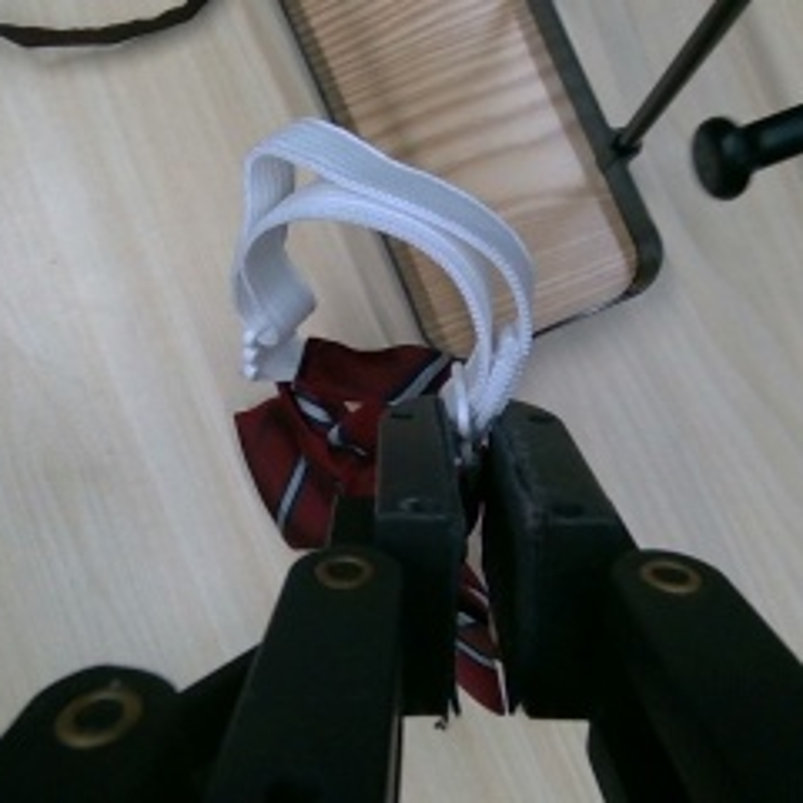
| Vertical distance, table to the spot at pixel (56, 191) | 0.00 meters |
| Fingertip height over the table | 0.19 meters |
